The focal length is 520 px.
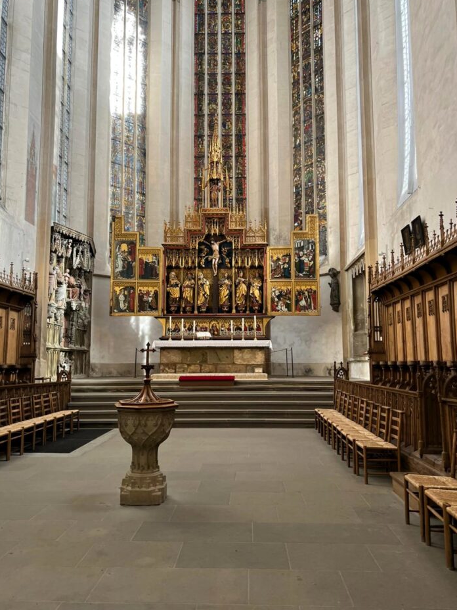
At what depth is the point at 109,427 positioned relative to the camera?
38.1 ft

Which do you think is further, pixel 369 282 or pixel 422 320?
pixel 369 282

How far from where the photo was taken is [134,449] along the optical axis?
5566 millimetres

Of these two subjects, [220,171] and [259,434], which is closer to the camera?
[259,434]

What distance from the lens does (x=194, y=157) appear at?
2555cm

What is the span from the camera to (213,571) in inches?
144

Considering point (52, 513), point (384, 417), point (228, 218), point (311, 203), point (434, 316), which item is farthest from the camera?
point (311, 203)

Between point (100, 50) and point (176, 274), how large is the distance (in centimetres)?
1218

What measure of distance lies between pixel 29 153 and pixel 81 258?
4444mm

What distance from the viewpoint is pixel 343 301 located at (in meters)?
21.1

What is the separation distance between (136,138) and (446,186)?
1709cm

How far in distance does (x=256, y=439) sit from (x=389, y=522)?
16.7 feet

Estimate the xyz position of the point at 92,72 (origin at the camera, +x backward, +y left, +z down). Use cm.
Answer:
(-2246, 597, -1023)

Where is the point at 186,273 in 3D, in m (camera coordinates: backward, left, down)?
(-17.76, 1.44, -1.09)

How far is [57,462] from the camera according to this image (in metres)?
7.57

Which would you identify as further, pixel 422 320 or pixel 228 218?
pixel 228 218

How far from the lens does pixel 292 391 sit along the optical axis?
13.9 m

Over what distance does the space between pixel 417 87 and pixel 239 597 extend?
12.3 metres

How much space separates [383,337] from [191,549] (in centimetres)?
1000

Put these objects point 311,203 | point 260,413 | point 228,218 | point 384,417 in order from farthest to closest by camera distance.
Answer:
point 311,203 > point 228,218 > point 260,413 > point 384,417

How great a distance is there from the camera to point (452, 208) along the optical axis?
10.2 meters

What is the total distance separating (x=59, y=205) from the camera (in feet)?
67.7

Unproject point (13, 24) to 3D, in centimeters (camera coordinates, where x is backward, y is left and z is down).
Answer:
(-1570, 665, -867)
